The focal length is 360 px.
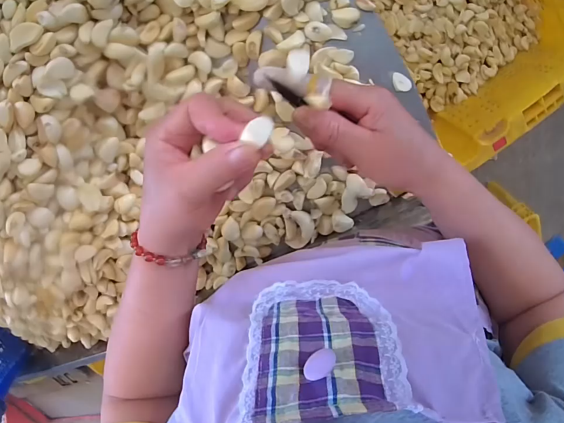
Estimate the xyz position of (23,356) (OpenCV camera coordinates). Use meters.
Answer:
(-0.473, 0.272, 0.507)

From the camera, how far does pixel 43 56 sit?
0.261m

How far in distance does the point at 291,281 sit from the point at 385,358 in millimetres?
106

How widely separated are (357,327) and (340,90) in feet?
0.500

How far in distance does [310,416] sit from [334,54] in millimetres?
307

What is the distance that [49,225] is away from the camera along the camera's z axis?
1.089 ft

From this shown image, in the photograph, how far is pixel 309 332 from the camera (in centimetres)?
20.9

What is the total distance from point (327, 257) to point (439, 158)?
116 mm

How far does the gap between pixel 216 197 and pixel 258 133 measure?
0.065 meters

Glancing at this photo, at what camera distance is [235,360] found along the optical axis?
197mm

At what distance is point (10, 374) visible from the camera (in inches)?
17.96

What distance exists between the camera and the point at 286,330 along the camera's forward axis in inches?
8.31

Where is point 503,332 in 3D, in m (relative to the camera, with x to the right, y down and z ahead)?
(0.231, 0.115, 0.303)

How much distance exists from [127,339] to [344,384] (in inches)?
8.35

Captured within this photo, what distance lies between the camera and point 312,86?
23.3cm

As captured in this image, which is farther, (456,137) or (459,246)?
(456,137)

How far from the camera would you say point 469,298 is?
0.761ft

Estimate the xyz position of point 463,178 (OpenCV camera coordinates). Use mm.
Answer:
(138, -26, 247)

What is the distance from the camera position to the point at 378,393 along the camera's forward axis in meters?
0.161
